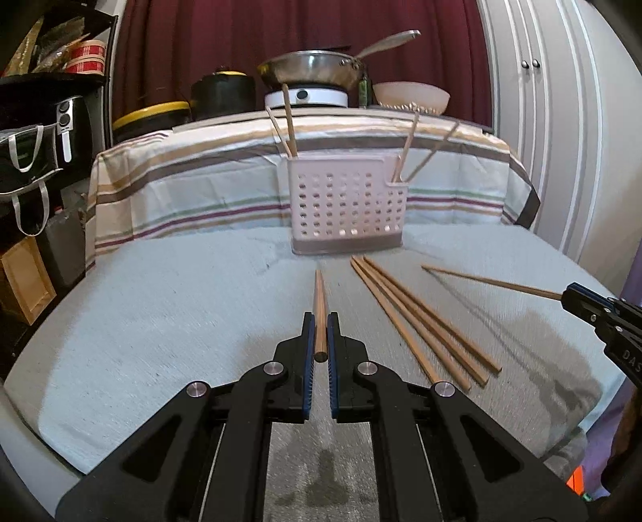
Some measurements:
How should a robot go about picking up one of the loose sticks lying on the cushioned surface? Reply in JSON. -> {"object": "loose wooden stick", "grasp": "pinch across its thin width near the middle", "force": "gentle", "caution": "separate it from the neighbouring sticks before lifting"}
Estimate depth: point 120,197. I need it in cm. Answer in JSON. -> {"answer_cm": 53.7}
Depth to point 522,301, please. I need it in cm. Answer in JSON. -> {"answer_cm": 25.1}
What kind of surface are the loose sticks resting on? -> They are resting on a pale, fabric-like surface that looks like a padded seat.
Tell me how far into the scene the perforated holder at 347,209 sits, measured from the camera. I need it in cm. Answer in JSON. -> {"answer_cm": 35.9}
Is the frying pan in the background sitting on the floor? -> No, it is raised up on a white appliance behind the striped cloth.
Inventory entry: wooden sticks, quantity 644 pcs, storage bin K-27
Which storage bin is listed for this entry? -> Bin K-27
